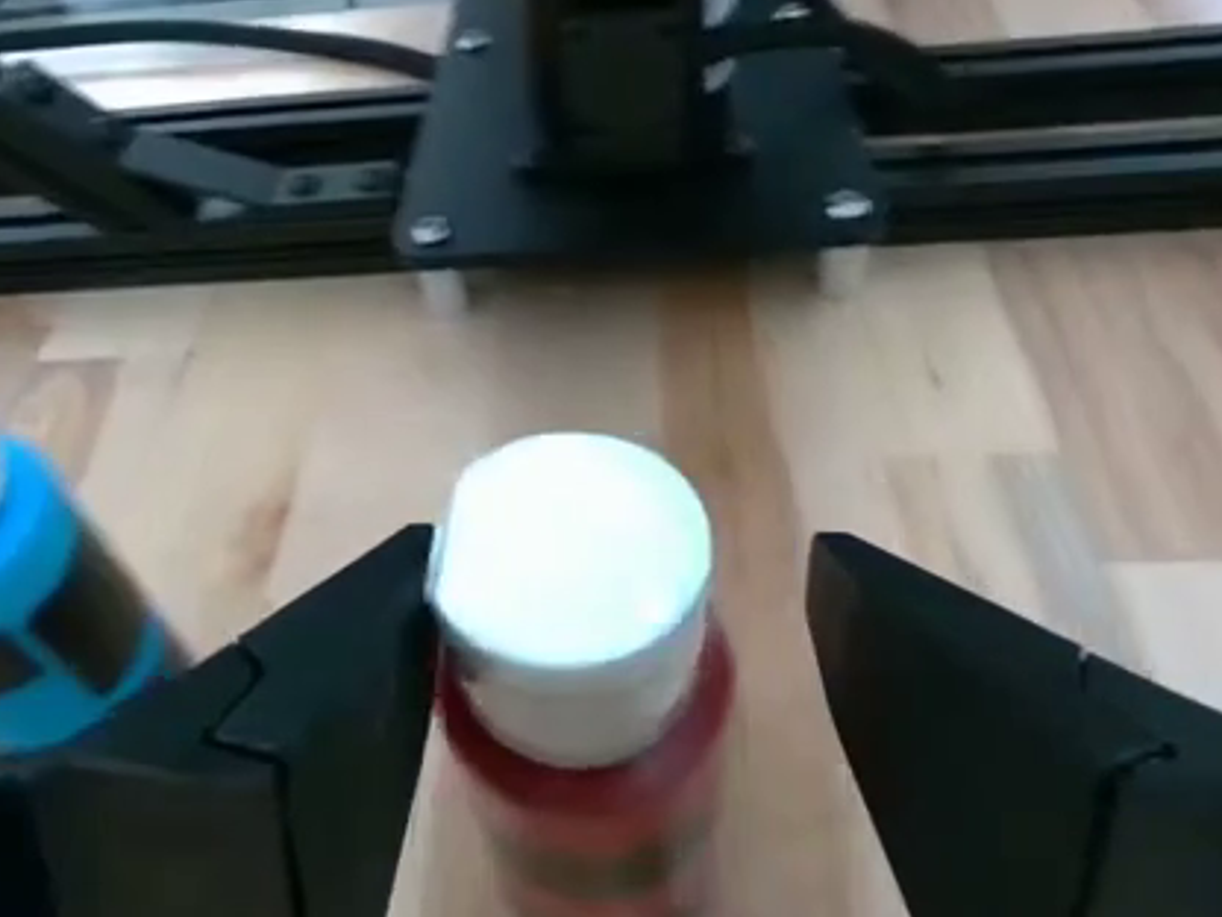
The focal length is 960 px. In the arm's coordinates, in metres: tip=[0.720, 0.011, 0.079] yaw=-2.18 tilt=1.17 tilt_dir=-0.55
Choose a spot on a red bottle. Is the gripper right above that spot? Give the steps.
Red bottle: at (577, 642)
Going straight down, the gripper lands at: (637, 566)
Error right in the image ≈ -0.005 m
Error up in the image ≈ -0.021 m
Image right, in the arm's axes = (cos(yaw), sin(yaw)) = (cos(-2.18), sin(-2.18)) = (-0.572, -0.820)
Image up, in the arm's axes = (-sin(yaw), cos(yaw)) = (0.820, -0.572)
Move = error right × image right + error up × image up = -0.005 × (-0.572, -0.820) + (-0.021) × (0.820, -0.572) = (-0.014, 0.016) m
Goal = tip + move = (0.720, 0.011) + (-0.014, 0.016) = (0.706, 0.027) m
Length of the move = √((-0.014)² + 0.016²) = 0.021 m
Lined up (within 0.02 m)? 0.021 ≥ 0.02, so no
